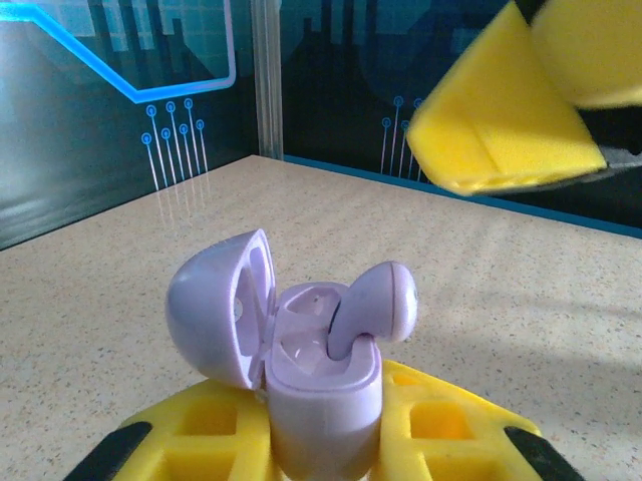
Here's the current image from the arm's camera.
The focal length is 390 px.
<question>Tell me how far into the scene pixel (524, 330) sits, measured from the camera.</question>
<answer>35.8 cm.</answer>
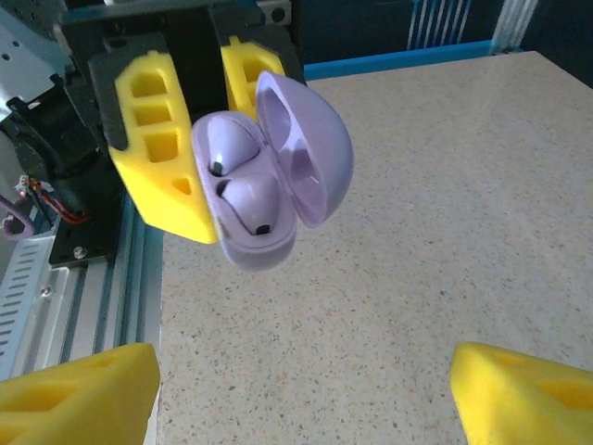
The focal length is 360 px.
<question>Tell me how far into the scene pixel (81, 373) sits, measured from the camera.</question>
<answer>7.3 cm.</answer>
